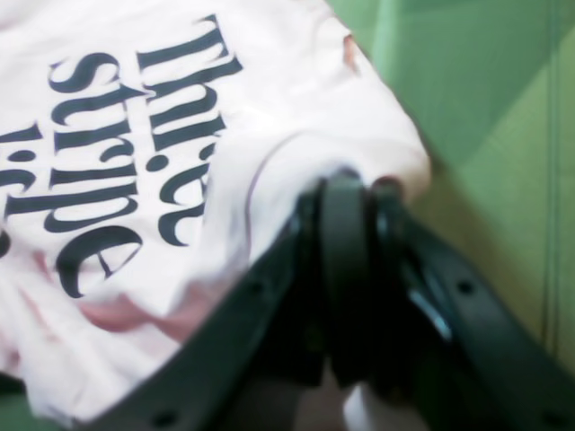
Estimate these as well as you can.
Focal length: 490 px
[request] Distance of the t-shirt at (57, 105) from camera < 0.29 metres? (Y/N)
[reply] N.
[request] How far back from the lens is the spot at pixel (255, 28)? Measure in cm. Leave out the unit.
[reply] 39.4
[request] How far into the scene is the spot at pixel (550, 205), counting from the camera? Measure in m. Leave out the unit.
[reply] 0.292
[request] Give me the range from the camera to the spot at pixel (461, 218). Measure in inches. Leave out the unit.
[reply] 11.8
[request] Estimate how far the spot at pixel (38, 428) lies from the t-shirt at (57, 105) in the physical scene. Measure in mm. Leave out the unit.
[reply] 228
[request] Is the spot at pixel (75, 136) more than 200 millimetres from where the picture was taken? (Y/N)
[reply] Y.
